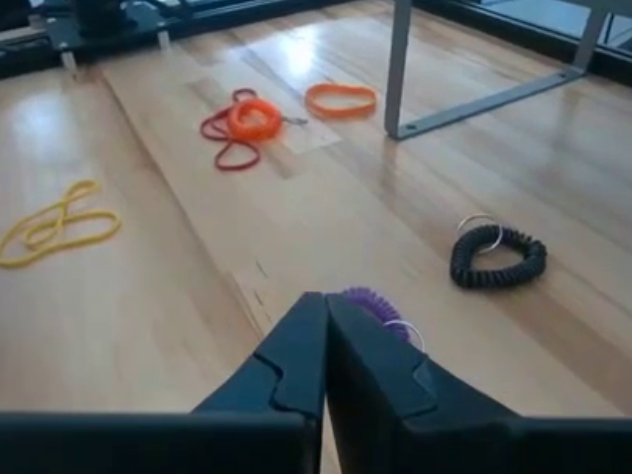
If the grey stand at <400, 131> were picked up and set down at the black coil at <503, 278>, it would have traveled across the image to the right.
toward the black coil, the camera-relative depth direction for the grey stand at <400, 131>: closer
Sliding the grey stand at <400, 131> over to the black coil would move it in the image in this vertical direction: down.
